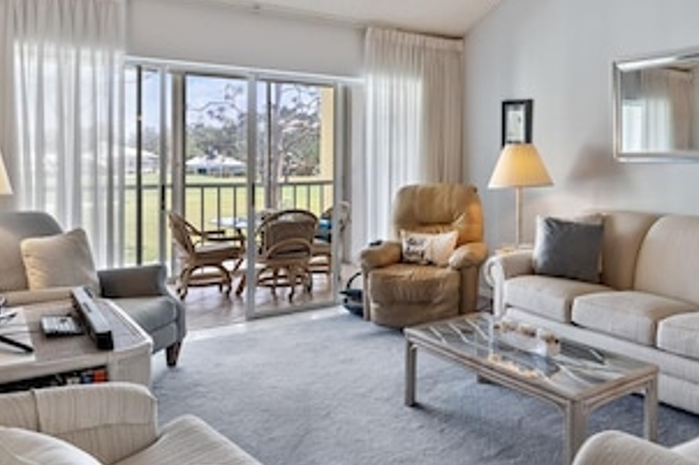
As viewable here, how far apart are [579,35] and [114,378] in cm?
368

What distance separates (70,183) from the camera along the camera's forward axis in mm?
4643

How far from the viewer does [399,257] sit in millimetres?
5031

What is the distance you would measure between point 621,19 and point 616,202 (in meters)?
1.26

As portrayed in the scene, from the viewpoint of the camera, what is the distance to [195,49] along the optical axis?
4.98 meters

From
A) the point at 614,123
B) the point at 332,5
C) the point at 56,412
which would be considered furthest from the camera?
the point at 332,5

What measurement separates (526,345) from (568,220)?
1425mm

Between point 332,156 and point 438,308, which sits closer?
point 438,308

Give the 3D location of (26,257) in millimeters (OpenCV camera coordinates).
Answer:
(-1575, 101, 3868)

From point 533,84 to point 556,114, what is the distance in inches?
14.1

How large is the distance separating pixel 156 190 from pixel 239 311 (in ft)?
3.67

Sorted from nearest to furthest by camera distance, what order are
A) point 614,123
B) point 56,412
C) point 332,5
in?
1. point 56,412
2. point 614,123
3. point 332,5

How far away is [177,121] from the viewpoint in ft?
16.9

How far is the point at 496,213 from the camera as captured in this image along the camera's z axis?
18.1ft

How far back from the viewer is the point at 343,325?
16.5 ft

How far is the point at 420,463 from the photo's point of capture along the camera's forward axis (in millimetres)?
2748

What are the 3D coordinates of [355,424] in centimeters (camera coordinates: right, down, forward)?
(6, 86, 319)

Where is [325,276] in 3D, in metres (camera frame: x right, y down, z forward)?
(-0.15, 0.35, 5.88)

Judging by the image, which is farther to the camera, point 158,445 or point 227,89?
point 227,89

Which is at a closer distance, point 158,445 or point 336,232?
point 158,445

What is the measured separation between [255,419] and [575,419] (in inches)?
62.1

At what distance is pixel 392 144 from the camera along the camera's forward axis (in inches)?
221

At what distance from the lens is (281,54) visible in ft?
17.2
